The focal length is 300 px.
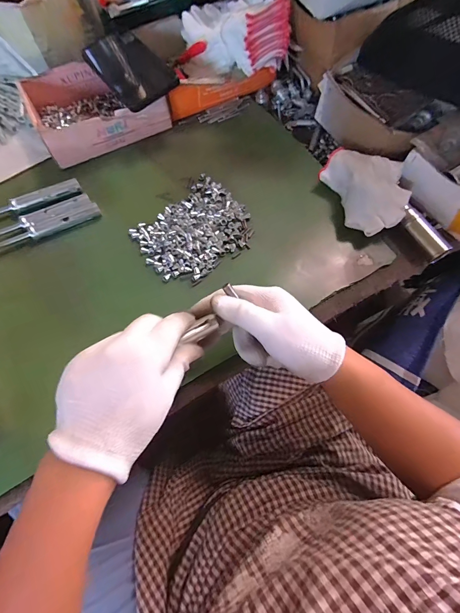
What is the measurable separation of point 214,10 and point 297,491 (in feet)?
2.274

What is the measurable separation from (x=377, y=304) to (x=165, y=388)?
0.815 m

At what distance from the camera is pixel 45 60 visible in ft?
1.546

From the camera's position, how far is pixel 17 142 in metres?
0.457

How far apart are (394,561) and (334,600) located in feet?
0.139

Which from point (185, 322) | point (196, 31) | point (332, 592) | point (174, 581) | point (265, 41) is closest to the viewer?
point (332, 592)

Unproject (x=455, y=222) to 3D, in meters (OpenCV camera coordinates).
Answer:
(0.283, -0.106, 0.381)

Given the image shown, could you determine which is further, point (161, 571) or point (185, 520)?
point (185, 520)

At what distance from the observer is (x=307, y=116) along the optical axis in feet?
1.518

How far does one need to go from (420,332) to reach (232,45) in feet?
1.694

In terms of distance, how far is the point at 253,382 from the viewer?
1.447ft

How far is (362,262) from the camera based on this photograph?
0.378 metres

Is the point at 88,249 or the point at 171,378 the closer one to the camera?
the point at 171,378

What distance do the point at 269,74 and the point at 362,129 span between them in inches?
6.18

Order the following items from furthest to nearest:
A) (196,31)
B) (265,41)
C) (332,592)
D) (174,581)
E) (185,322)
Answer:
(196,31), (265,41), (174,581), (185,322), (332,592)

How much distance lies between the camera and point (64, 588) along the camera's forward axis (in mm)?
197

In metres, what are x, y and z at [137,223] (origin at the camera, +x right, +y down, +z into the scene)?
(-0.122, -0.110, 0.401)

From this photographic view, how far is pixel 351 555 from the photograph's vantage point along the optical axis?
0.645 ft

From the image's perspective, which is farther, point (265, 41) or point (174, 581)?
point (265, 41)

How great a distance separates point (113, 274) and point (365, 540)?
358 millimetres

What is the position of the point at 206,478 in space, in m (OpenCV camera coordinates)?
(-0.037, 0.271, 0.478)

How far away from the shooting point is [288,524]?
0.282 meters

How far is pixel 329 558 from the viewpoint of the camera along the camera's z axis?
0.201 m
